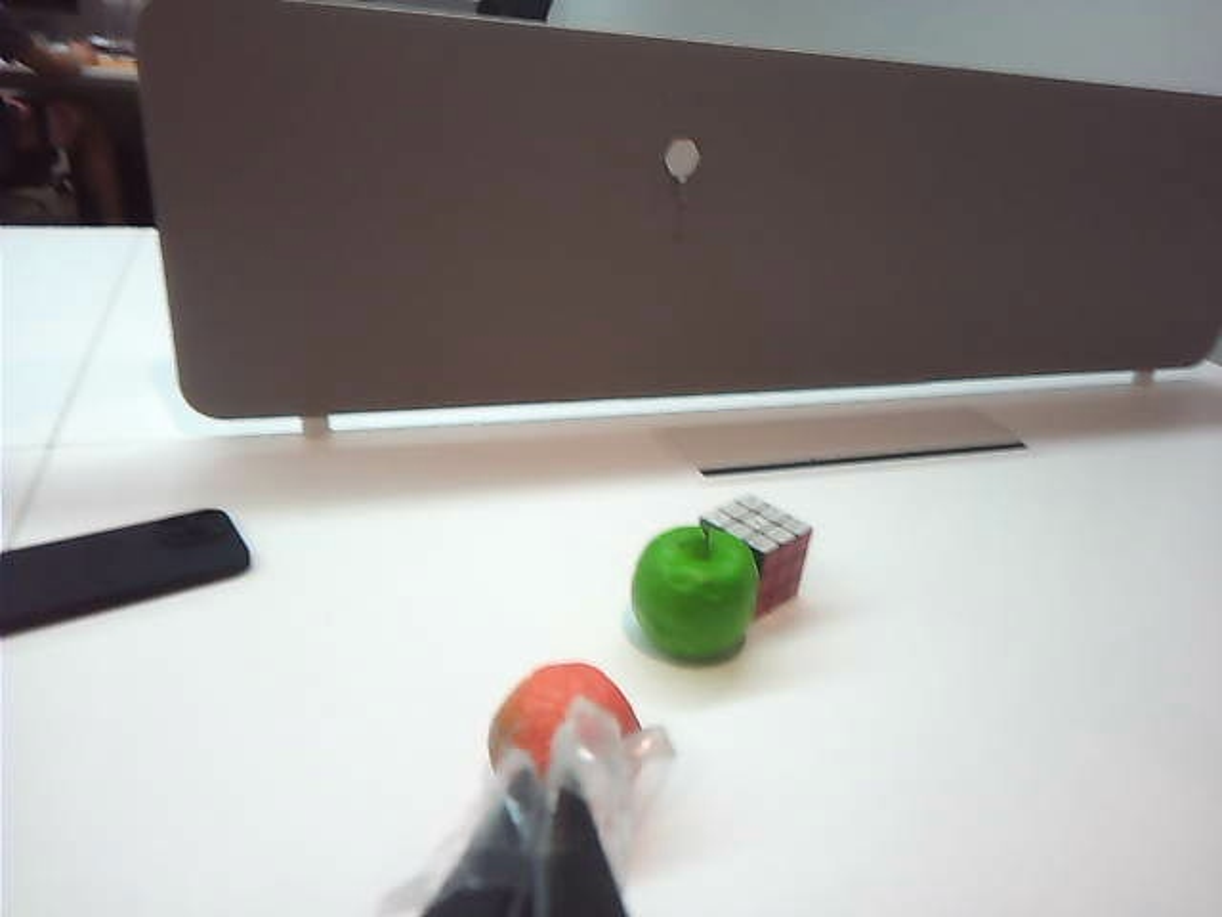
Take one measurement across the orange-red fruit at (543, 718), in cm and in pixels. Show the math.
True span ≈ 6.6 cm
Endpoints: (490, 743), (615, 686)
Span in the image = sqrt((615 - 490)^2 + (743 - 686)^2) = 137 px
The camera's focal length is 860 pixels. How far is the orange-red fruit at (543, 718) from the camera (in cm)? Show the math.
Depth = focal length * true span / span in the image = 860 * 6.6 / 137 = 41.4 cm
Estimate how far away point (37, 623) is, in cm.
50.9
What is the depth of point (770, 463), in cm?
80.0
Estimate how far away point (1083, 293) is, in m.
0.981
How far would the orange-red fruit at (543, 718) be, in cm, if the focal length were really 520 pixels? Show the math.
Depth = focal length * true span / span in the image = 520 * 6.6 / 137 = 25.1 cm
